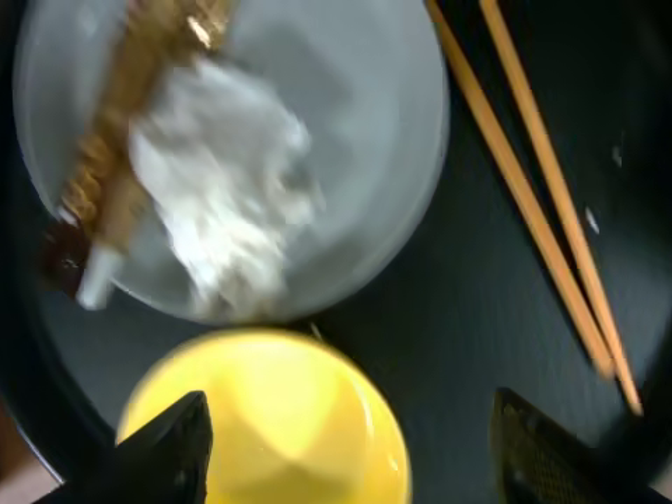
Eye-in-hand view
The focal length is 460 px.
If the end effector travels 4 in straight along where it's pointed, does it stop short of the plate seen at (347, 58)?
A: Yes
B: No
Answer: A
